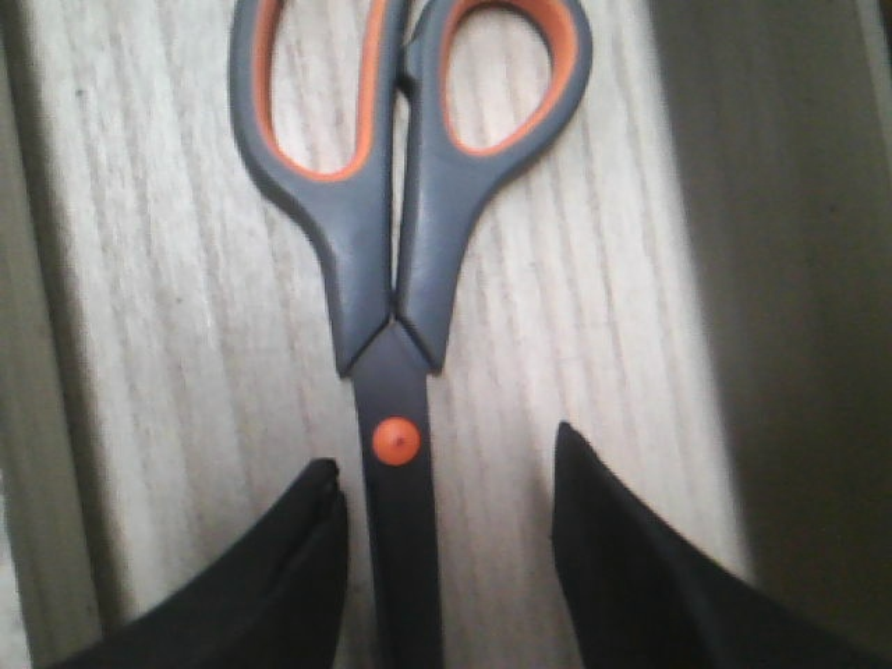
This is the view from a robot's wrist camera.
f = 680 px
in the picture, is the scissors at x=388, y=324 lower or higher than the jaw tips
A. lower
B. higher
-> B.
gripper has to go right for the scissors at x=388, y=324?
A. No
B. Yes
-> A.
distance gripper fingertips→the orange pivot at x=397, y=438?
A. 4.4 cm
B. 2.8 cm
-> B.
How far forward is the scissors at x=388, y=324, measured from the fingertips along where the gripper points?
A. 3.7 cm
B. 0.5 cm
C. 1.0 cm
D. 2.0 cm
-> A.
